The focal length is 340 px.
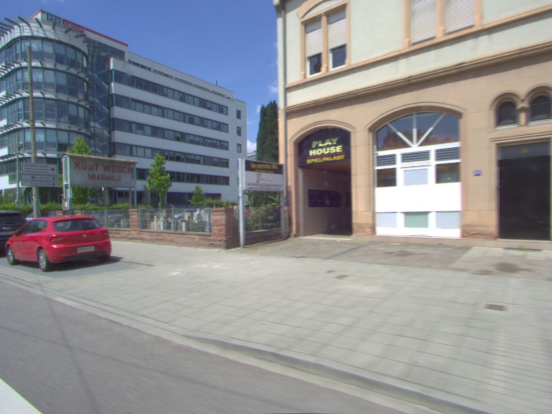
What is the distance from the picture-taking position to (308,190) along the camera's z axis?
13.7 m

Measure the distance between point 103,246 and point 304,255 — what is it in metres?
5.91

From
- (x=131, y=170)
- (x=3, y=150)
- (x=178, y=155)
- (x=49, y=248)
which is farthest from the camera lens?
(x=178, y=155)

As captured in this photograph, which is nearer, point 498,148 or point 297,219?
point 498,148

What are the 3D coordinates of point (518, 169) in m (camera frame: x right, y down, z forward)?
(6.45, -0.95, 8.61)

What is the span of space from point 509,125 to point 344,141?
5050 mm

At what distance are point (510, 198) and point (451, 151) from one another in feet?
6.61

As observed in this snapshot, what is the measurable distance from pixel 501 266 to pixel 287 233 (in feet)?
25.5

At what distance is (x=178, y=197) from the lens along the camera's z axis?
54.4 meters

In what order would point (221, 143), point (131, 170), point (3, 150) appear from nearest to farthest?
point (131, 170)
point (3, 150)
point (221, 143)

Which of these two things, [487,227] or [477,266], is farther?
[487,227]

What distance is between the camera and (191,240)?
12384 millimetres

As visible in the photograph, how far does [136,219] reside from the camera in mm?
14865

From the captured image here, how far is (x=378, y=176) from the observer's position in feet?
37.8

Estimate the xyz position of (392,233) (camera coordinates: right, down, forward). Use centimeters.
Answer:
(385, 85, 1096)

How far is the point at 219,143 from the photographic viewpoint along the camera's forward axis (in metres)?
61.3

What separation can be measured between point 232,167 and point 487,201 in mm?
57104

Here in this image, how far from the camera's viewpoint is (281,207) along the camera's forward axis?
42.9ft

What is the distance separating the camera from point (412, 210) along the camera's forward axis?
1047 centimetres

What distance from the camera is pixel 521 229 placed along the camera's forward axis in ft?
28.0

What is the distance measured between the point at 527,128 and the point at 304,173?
7506 mm

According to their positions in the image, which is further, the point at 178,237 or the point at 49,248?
the point at 178,237

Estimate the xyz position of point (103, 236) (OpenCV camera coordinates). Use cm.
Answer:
(-507, 83, 1036)
